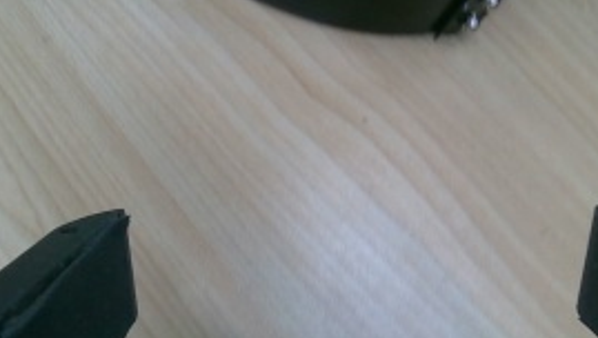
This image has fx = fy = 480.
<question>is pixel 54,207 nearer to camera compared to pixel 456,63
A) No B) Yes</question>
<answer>B</answer>
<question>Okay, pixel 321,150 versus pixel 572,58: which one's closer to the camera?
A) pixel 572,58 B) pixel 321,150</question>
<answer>B</answer>
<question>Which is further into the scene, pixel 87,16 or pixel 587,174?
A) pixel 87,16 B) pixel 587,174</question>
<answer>B</answer>
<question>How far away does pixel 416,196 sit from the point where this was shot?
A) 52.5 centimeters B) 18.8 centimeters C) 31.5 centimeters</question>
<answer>B</answer>
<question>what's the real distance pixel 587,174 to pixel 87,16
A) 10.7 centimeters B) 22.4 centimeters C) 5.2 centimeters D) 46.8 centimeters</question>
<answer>B</answer>
